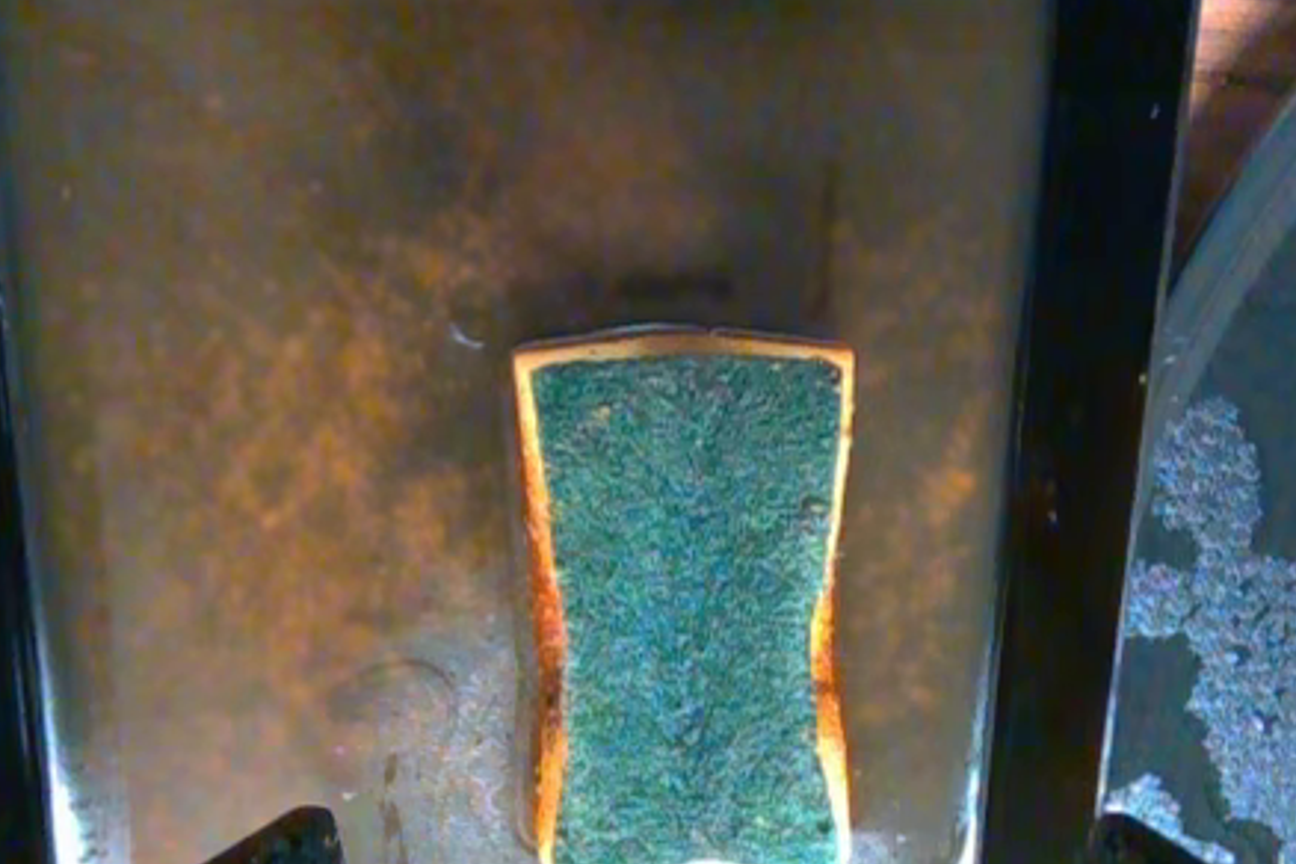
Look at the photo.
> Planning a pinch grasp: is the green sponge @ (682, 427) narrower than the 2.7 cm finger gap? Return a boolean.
False
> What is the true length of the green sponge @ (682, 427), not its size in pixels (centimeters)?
8.5 cm
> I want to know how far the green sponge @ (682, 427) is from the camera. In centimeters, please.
14.4 cm
